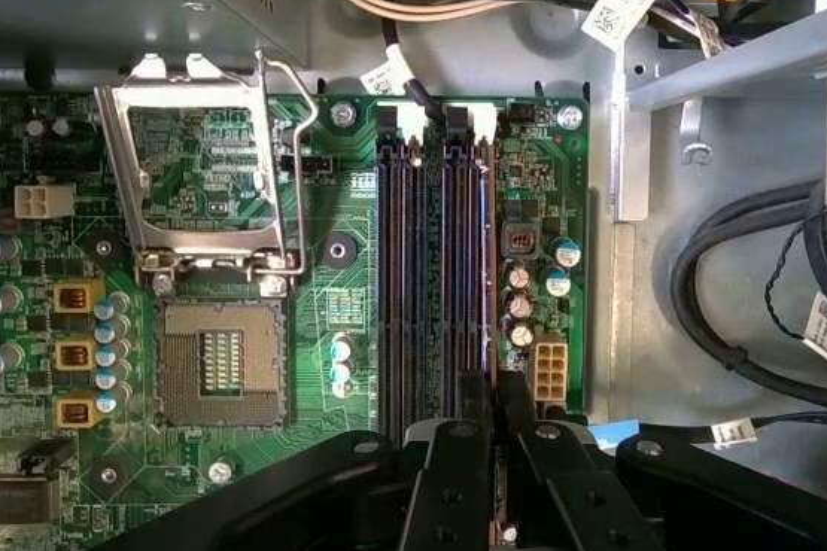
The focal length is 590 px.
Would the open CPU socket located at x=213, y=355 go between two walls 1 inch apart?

No.

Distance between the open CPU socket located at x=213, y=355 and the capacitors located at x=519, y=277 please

4.0 inches.

